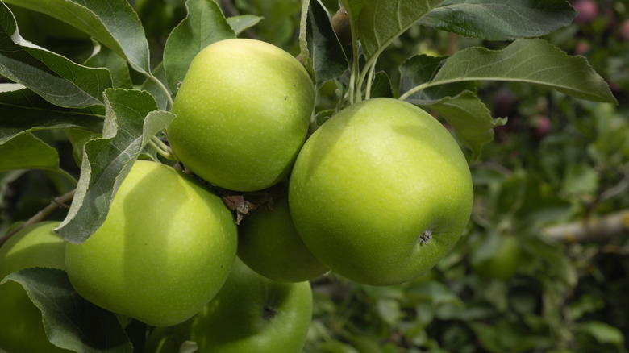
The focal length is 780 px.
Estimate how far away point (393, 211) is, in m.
0.30
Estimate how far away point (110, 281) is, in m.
0.31
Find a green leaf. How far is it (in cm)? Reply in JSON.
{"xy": [525, 69], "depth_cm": 34.3}
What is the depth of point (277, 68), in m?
0.32
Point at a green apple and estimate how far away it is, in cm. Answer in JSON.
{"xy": [381, 192], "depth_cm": 30.1}
